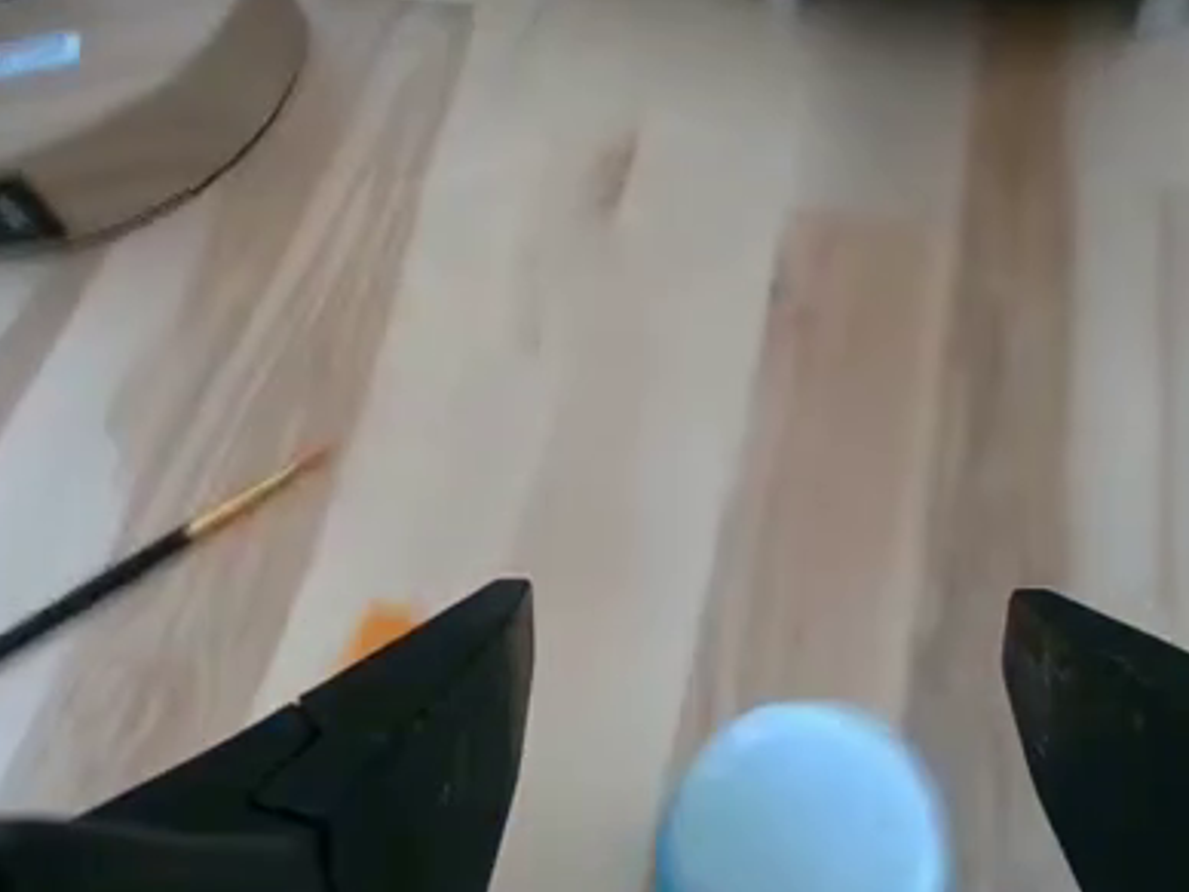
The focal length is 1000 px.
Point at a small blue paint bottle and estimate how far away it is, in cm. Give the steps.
Location: (801, 850)
Edge pixels: (657, 852), (945, 852)
Apparent size = 945 − 657 = 288 px
Real size ≈ 2.7 cm
Distance from the camera = focal length × real size / apparent size = 1000 × 2.7 / 288 = 9.4 cm
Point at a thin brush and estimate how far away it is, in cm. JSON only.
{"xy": [22, 636], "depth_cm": 21.6}
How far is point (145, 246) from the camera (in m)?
0.268
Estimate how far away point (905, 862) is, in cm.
9.1
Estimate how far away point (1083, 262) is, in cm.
24.5
